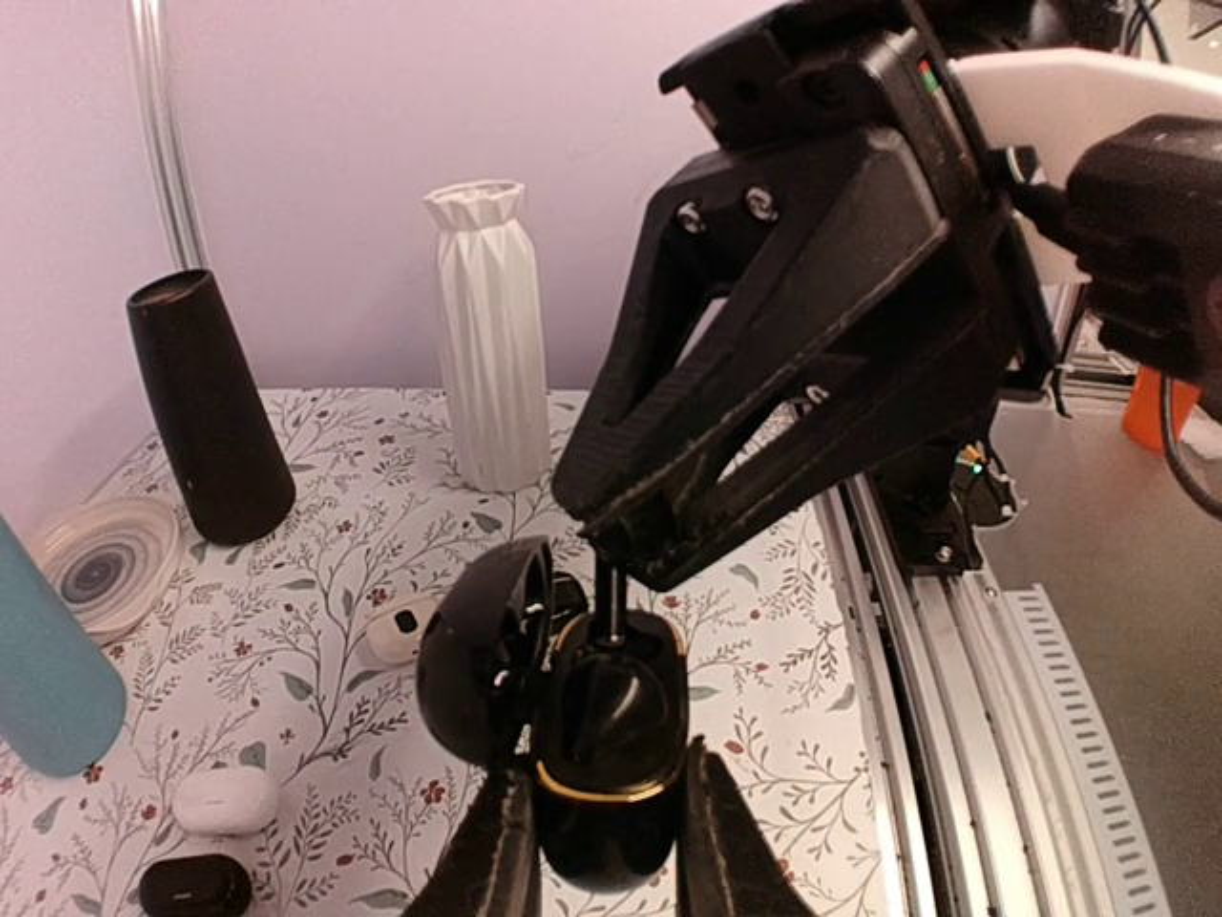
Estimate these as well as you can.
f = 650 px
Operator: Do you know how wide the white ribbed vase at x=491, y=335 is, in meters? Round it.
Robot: Probably around 0.08 meters.
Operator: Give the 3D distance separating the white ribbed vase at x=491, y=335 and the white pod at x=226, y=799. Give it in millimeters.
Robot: About 348 millimeters.
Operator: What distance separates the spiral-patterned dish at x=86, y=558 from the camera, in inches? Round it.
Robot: Its depth is about 17 inches.
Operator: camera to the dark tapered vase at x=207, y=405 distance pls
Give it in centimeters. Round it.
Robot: About 42 centimeters.
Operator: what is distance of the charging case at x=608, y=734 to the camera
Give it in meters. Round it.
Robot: 0.08 meters.
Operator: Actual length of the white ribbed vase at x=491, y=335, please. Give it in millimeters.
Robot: 245 millimeters or so.
